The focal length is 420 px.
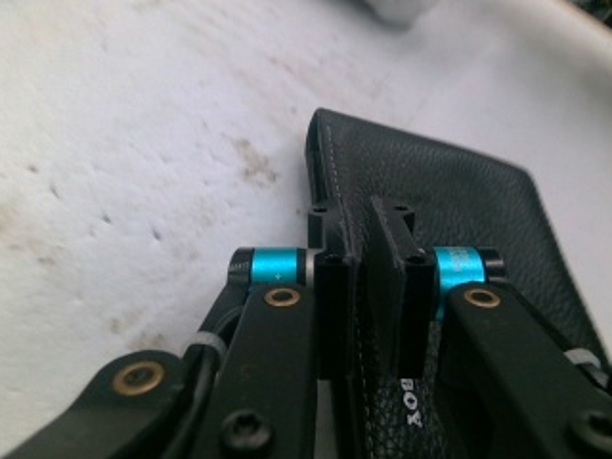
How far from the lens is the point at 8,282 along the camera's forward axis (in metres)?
0.101

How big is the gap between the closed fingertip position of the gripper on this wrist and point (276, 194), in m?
0.043

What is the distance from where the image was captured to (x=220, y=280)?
0.119 meters

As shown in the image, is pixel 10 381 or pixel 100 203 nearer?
pixel 10 381

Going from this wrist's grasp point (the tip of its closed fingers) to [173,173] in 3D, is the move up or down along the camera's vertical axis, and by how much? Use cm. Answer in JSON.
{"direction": "up", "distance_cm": 2.5}

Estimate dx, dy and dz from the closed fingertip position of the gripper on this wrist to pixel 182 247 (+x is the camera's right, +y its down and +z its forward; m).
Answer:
(-0.049, -0.002, 0.007)

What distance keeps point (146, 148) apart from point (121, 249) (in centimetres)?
3.8

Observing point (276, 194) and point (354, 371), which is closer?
point (354, 371)

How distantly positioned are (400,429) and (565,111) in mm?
252

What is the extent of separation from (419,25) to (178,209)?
0.680 feet

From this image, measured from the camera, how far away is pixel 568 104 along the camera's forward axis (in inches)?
10.45

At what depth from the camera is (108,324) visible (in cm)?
10.3

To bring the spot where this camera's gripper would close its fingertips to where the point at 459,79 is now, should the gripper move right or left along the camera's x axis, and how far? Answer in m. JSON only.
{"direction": "right", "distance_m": 0.074}

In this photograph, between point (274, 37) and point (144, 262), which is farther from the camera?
point (274, 37)

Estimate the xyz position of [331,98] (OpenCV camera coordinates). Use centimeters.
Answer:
(1.2, -5.8, 18.3)

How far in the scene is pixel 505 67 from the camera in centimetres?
26.3

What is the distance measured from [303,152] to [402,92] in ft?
0.257

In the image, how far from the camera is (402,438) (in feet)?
0.283

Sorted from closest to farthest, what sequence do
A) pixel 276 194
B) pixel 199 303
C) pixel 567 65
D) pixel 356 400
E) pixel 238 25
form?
pixel 356 400 → pixel 199 303 → pixel 276 194 → pixel 238 25 → pixel 567 65

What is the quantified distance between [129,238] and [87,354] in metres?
0.033

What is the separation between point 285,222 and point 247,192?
0.016 metres

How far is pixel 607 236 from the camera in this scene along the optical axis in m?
0.196

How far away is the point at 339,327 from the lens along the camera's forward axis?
8.4cm

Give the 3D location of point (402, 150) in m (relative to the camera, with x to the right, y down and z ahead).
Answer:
(0.037, -0.031, 0.160)

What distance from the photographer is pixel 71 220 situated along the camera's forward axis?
4.51 inches

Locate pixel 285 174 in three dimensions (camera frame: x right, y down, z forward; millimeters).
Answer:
(-7, -19, 149)

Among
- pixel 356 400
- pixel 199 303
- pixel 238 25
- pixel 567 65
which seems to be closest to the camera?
pixel 356 400
